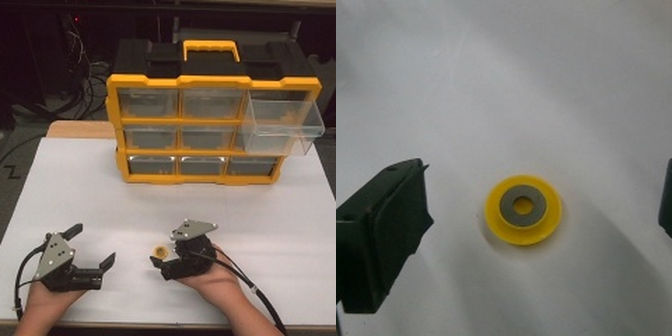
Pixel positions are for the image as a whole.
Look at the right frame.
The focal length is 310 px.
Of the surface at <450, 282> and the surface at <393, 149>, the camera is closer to the surface at <450, 282>.
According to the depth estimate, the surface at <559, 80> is 16.2 cm from the camera.
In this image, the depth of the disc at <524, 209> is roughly 11.7 cm.
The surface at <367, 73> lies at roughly 17.9 cm from the camera.
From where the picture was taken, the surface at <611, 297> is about 10.2 cm away.
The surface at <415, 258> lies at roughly 11.6 cm from the camera.
